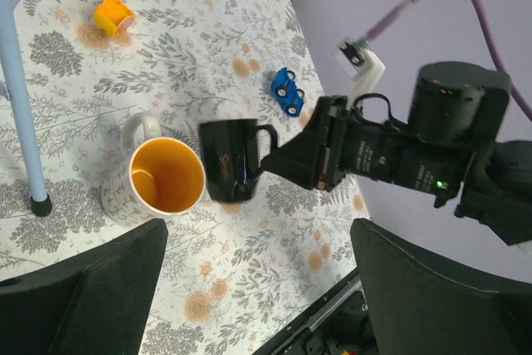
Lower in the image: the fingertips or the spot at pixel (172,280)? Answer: The spot at pixel (172,280).
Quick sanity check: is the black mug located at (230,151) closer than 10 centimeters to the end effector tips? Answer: No.
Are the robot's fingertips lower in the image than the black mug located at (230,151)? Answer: Yes.
